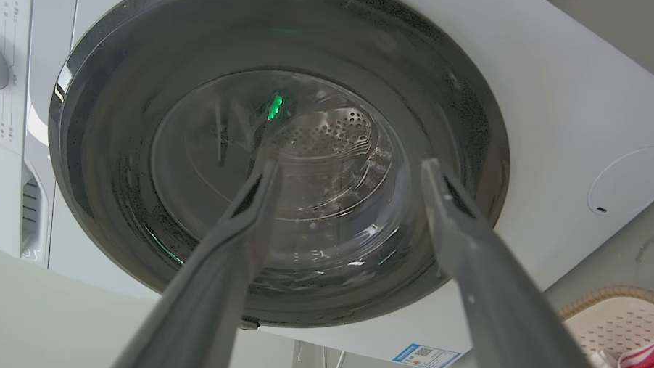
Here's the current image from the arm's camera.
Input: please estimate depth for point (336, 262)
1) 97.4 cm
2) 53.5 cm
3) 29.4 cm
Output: 2) 53.5 cm
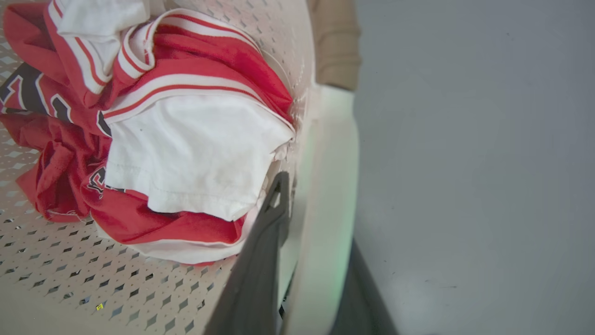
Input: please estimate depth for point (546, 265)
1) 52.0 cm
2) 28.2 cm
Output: 2) 28.2 cm
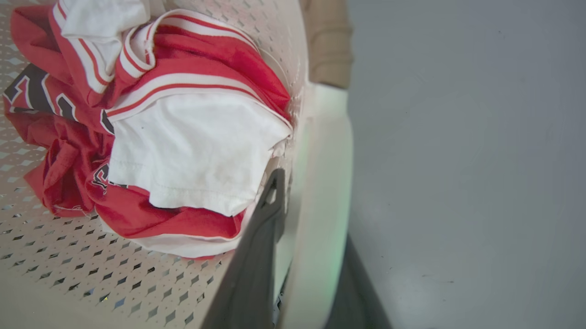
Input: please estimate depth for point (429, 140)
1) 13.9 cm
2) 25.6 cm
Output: 2) 25.6 cm
